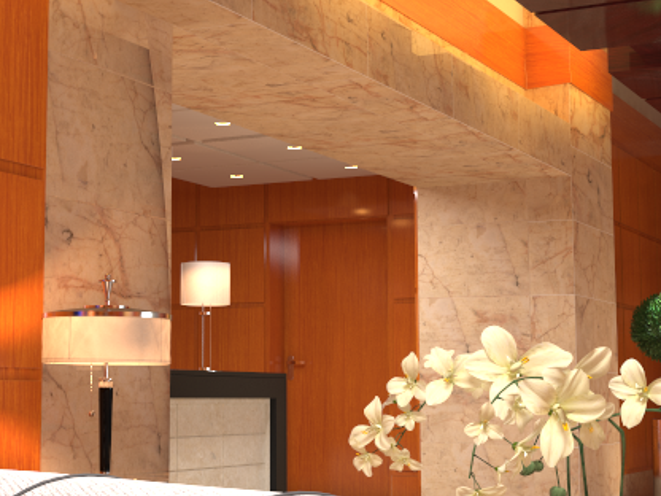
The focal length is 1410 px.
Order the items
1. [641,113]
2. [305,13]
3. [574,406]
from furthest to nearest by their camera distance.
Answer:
[641,113]
[305,13]
[574,406]

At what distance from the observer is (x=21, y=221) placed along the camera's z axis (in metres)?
5.41

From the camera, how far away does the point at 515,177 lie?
11605 mm

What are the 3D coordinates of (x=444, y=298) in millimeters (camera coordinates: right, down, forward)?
(927, 413, 11941)

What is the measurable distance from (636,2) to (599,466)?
4716 mm

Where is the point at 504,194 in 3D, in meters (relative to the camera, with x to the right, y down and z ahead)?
(1.40, -0.44, 11.81)

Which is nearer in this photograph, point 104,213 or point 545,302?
point 104,213

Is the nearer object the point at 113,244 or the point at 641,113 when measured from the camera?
the point at 113,244

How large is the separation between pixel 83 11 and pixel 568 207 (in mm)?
6385

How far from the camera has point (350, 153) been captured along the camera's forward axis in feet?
34.0

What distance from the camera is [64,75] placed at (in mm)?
5804

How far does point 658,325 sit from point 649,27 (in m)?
4.78

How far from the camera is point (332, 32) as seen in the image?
7.46 m

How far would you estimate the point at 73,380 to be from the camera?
5.77 metres

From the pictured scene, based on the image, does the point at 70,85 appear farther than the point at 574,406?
Yes

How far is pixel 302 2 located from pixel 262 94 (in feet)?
3.94

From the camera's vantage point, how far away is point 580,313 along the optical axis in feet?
38.2

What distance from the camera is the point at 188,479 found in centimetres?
970

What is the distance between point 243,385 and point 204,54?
369 centimetres

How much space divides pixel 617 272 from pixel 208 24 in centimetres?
832

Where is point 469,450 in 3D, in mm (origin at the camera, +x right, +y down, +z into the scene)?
(1111, 1644, 11739)

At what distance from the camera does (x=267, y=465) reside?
35.3 ft

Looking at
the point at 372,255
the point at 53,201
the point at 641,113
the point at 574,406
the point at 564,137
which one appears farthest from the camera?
the point at 641,113
